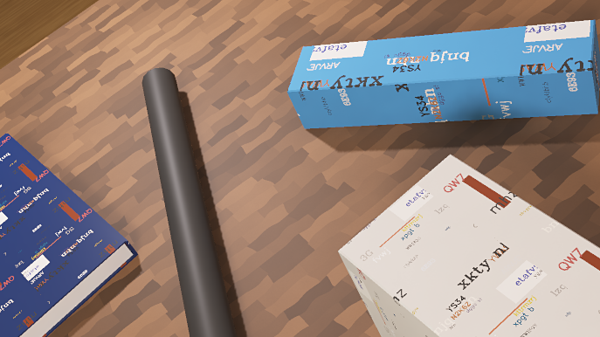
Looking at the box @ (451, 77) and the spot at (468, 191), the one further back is the box @ (451, 77).
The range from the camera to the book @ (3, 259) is 0.575 m.
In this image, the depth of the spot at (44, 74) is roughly 0.734 m.
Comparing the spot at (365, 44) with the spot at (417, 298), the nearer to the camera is the spot at (417, 298).
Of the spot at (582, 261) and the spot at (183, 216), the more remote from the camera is the spot at (183, 216).
